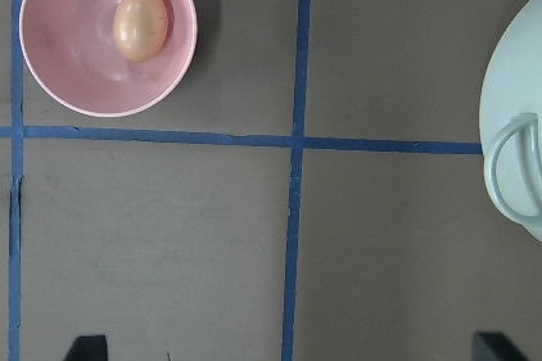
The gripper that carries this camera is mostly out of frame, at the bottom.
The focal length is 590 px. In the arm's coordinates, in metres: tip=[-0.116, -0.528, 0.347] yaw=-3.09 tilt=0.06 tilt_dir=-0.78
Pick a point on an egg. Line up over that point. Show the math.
Egg: at (140, 19)
Where the gripper would land: (272, 178)
Error right in the image ≈ -0.102 m
Error up in the image ≈ 0.128 m
Image right, in the arm's axes = (cos(yaw), sin(yaw)) = (cos(-3.09), sin(-3.09)) = (-0.999, -0.052)
Image up, in the arm's axes = (-sin(yaw), cos(yaw)) = (0.052, -0.999)
Move = error right · image right + error up · image up = -0.102 · (-0.999, -0.052) + 0.128 · (0.052, -0.999) = (0.109, -0.123) m
Target = tip + move = (-0.116, -0.528) + (0.109, -0.123) = (-0.007, -0.651) m
Distance to move = √(0.109² + (-0.123)²) = 0.164 m
Lined up to begin with (within 0.02 m)? 0.164 ≥ 0.02, so no
